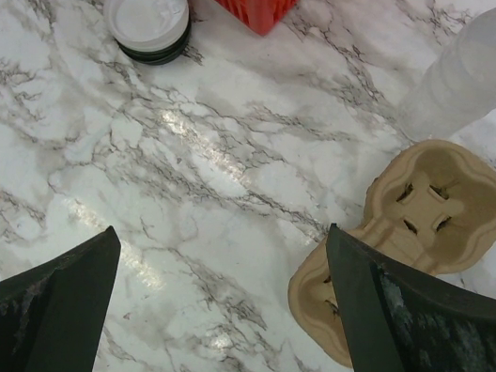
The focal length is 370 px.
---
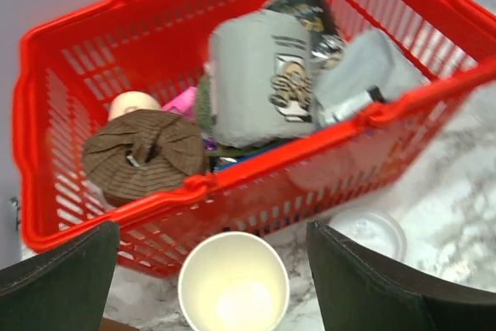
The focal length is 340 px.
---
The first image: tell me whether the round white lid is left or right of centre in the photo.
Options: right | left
left

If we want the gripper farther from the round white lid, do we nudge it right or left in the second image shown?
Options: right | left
left

